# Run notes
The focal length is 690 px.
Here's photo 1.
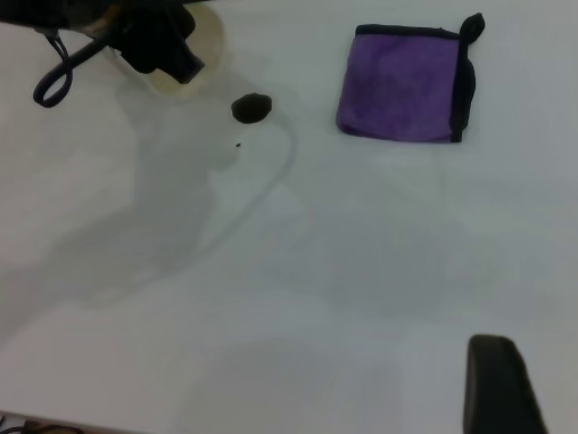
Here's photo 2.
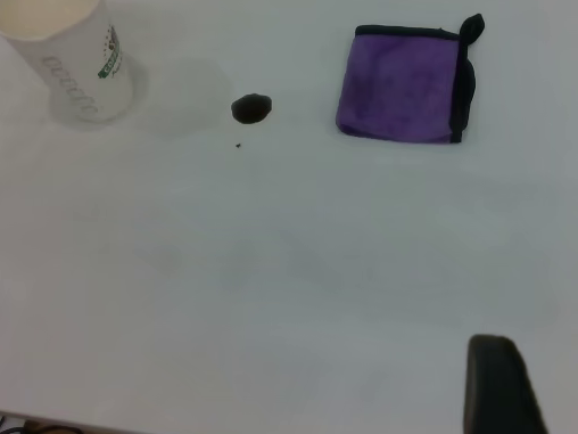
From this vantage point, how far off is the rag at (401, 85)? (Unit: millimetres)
599mm.

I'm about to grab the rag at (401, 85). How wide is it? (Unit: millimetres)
113mm.

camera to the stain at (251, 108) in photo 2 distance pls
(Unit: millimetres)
609mm.

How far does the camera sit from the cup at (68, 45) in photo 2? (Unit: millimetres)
517mm.

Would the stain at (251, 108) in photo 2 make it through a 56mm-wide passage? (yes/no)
Yes.

